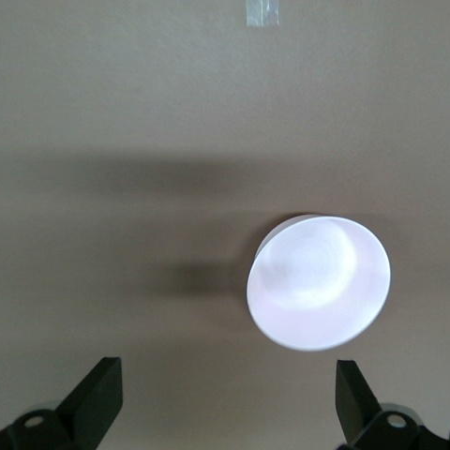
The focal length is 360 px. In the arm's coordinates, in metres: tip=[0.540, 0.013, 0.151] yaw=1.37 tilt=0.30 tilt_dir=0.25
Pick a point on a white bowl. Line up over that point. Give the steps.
White bowl: pixel (318, 288)
Going straight down, the gripper lands at: (215, 237)
Offset right in the image: about 0.092 m
Offset up in the image: about -0.056 m
Image right, in the arm's axes = (cos(yaw), sin(yaw)) = (cos(1.37), sin(1.37)) = (0.199, 0.980)
Image up, in the arm's axes = (-sin(yaw), cos(yaw)) = (-0.980, 0.199)
Move = offset right * image right + offset up * image up = 0.092 * (0.199, 0.980) + (-0.056) * (-0.980, 0.199) = (0.073, 0.079) m
Target = tip + move = (0.540, 0.013) + (0.073, 0.079) = (0.613, 0.092) m
Distance to move = sqrt(0.073^2 + 0.079^2) = 0.108 m
Lined up to begin with (within 0.02 m)? 0.108 >= 0.02, so no
